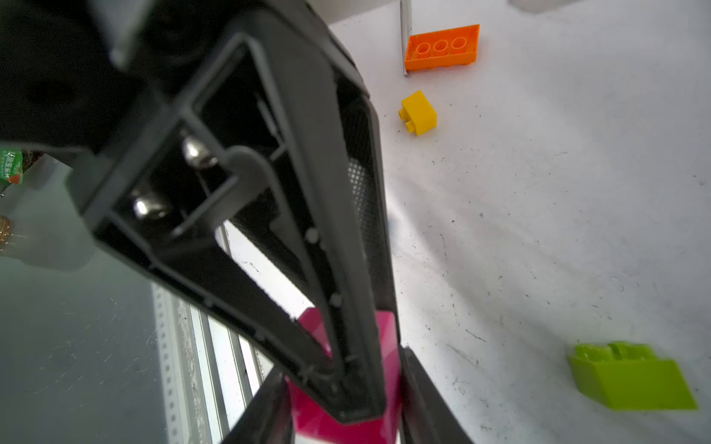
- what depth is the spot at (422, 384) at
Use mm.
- 74 mm.
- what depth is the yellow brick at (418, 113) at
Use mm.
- 224 mm.
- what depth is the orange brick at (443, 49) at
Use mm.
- 249 mm.
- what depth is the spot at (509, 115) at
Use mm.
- 211 mm.
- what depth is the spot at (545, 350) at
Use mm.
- 157 mm.
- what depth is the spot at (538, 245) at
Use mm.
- 175 mm.
